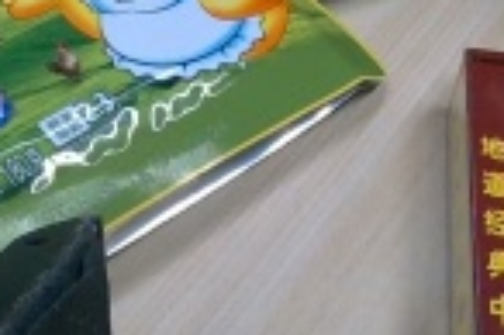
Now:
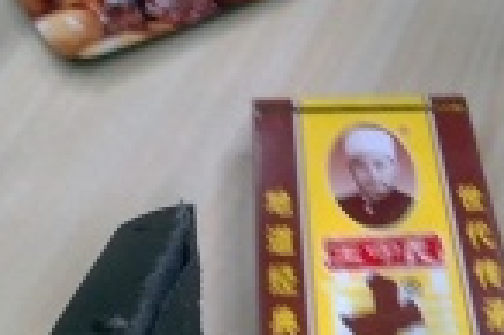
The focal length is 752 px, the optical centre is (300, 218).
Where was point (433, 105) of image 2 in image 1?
out of view
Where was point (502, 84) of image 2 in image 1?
out of view
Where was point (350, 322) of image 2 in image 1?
out of view
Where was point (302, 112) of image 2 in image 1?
out of view
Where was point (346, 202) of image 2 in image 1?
out of view
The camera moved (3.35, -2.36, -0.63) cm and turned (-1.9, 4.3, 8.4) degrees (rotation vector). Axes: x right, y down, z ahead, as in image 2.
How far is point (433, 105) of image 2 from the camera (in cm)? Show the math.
Match in image 1: out of view, so can't triangulate
Depth by eye: about 20.2 cm
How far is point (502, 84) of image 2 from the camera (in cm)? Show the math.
Match in image 1: out of view, so can't triangulate
Depth by eye: about 24.1 cm
